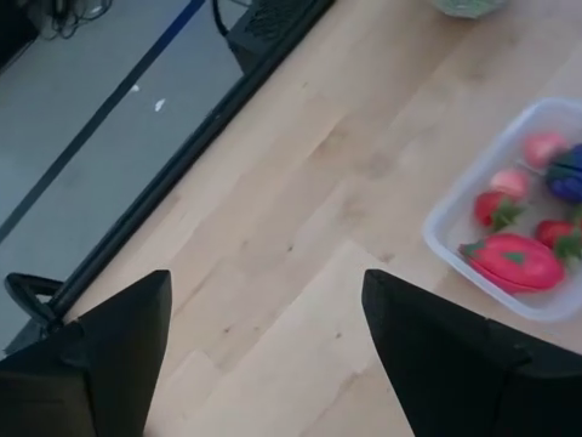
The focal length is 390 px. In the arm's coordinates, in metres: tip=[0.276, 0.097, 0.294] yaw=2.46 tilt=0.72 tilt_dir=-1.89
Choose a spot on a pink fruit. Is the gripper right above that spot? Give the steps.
Pink fruit: at (545, 146)
Going straight down, the gripper lands at: (341, 333)
Offset right in the image ≈ 0.191 m
Offset up in the image ≈ 0.154 m
Image right, in the arm's axes = (cos(yaw), sin(yaw)) = (cos(2.46), sin(2.46)) = (-0.777, 0.630)
Image up, in the arm's axes = (-sin(yaw), cos(yaw)) = (-0.630, -0.777)
Move = offset right × image right + offset up × image up = 0.191 × (-0.777, 0.630) + 0.154 × (-0.630, -0.777) = (-0.245, 0.001) m
Target = tip + move = (0.276, 0.097) + (-0.245, 0.001) = (0.031, 0.098) m
Distance to move = √((-0.245)² + 0.001²) = 0.245 m
Lined up (within 0.02 m)? 0.245 ≥ 0.02, so no
